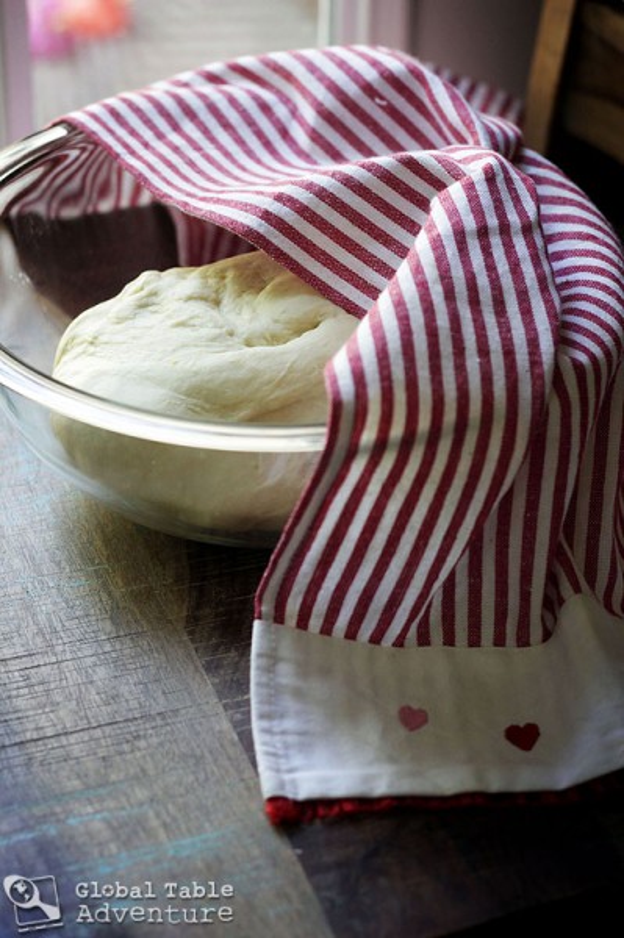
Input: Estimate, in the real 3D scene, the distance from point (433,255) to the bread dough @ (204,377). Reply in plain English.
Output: Somewhere around 0.140 m.
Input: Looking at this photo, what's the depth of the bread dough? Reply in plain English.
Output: I'd say 1.010 m.
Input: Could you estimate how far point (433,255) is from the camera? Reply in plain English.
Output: Approximately 0.966 m.
